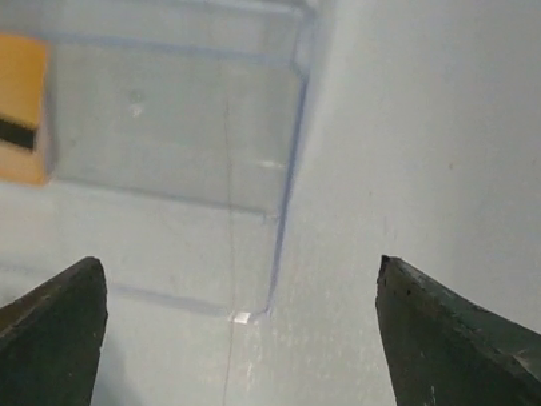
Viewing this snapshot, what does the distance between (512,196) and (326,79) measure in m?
0.09

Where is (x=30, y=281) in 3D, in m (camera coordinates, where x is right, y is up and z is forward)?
(-0.126, -0.041, 0.294)

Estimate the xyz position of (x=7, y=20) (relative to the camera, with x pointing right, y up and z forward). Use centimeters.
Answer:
(-10.6, 7.3, 22.5)

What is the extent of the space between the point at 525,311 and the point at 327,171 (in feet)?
0.37

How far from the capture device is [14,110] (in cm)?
22.4

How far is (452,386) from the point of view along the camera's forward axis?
0.314 feet

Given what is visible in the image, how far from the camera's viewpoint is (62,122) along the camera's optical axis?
245 millimetres

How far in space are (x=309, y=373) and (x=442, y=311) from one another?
0.21m

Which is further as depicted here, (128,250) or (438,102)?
(128,250)

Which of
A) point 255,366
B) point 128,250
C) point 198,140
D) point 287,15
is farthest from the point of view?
point 255,366

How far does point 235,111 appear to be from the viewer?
0.23 metres

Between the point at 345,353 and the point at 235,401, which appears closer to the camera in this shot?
the point at 345,353

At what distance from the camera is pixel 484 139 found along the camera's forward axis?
0.23m

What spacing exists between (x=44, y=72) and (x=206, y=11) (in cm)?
6.6

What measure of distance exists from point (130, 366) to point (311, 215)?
0.14 meters

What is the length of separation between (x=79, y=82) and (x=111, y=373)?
0.559 ft

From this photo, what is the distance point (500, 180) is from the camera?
235 mm

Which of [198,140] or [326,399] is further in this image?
[326,399]

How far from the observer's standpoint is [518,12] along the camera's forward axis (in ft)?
0.67

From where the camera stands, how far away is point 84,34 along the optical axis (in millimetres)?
224

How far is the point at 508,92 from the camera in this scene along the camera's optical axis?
217 mm

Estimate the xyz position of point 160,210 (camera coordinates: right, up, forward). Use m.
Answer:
(-0.050, -0.003, 0.261)

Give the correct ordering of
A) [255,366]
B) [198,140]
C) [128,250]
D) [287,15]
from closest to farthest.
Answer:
1. [287,15]
2. [198,140]
3. [128,250]
4. [255,366]
